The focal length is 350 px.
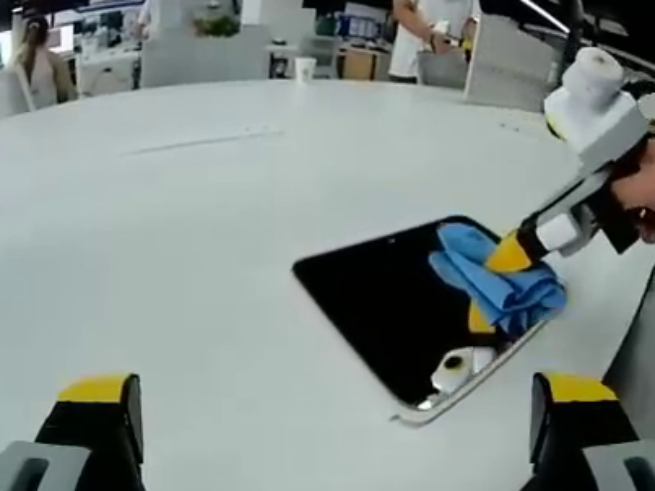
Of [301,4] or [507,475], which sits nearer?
[507,475]

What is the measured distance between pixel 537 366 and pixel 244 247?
274 mm

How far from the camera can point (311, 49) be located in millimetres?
4042

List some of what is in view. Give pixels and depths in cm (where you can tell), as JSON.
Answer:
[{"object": "dark rectangular mirror", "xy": [402, 308]}, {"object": "white round table", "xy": [122, 226], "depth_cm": 32.3}, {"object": "blue cleaning cloth", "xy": [499, 278], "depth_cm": 26.0}]

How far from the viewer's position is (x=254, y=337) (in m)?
0.23

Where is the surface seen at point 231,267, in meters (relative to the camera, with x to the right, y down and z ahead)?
(-0.083, 0.019, 0.289)

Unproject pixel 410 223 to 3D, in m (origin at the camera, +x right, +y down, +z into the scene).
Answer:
(0.094, -0.025, 0.381)

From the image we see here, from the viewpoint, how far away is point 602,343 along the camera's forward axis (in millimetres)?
239

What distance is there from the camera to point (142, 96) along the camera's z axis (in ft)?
3.06

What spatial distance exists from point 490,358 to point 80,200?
481 mm

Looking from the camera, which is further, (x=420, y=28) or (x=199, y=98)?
(x=420, y=28)

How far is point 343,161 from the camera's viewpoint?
1.734 feet

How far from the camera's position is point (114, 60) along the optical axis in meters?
2.50

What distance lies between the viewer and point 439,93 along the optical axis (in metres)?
1.38

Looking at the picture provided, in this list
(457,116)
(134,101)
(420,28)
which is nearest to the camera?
(134,101)

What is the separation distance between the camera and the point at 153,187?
15.79 inches

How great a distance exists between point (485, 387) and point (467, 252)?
126mm

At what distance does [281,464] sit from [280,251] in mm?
195
